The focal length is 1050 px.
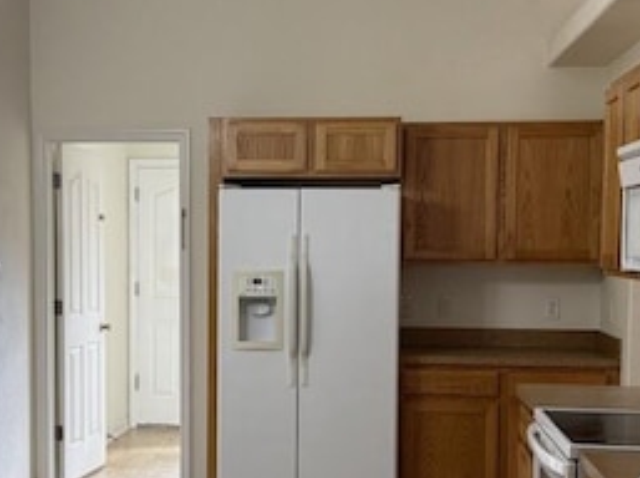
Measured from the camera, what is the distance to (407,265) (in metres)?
5.62

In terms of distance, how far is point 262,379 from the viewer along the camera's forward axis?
5.02 meters

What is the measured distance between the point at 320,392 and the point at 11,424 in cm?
167

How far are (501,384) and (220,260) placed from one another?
1499 millimetres

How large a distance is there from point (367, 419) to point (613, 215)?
1.59 m

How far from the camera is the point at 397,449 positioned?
5075 millimetres

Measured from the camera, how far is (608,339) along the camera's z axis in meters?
5.44

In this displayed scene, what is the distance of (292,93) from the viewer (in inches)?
223

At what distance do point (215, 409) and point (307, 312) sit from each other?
0.70 m

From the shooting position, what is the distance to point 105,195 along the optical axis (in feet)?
23.6

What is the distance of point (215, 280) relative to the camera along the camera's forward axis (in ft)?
17.1

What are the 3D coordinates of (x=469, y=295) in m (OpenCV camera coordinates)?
(0.80, 0.31, 5.70)

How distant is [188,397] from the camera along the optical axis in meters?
5.66

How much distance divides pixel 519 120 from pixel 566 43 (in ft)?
1.91

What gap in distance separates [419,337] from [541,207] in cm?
94

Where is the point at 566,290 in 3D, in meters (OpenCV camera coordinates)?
(1.31, 0.28, 5.68)

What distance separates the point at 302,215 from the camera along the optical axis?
499 centimetres

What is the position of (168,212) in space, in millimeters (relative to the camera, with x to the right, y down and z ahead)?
(-1140, -189, 7814)
